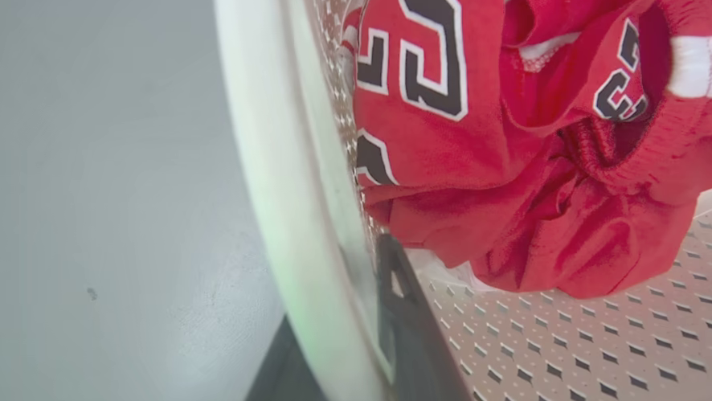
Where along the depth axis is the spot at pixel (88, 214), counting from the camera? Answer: 41 centimetres.
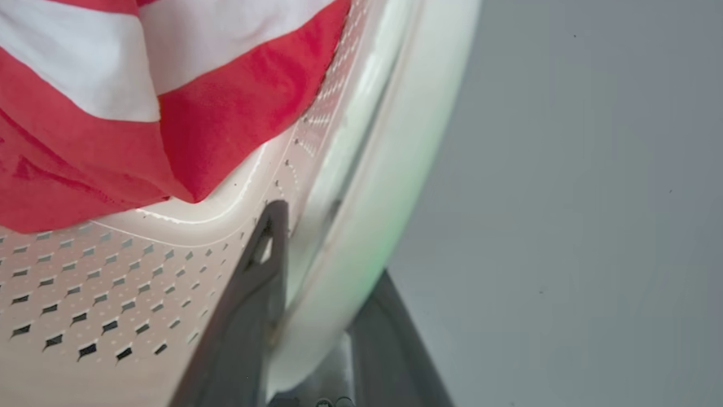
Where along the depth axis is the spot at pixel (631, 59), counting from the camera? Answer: 46 centimetres.
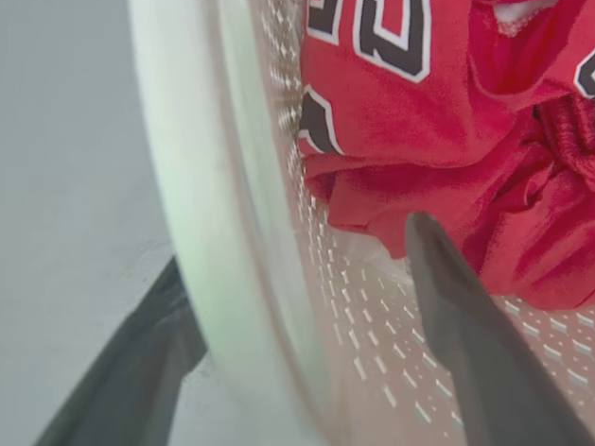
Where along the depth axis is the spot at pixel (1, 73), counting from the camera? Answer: 22 centimetres.
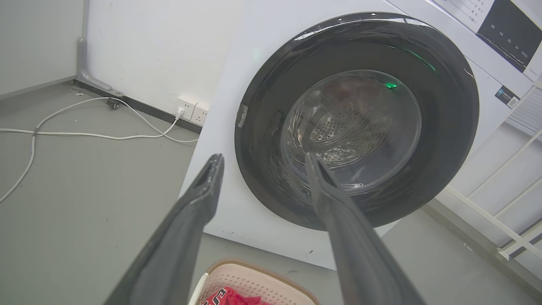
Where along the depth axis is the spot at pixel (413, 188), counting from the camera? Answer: 48 centimetres.
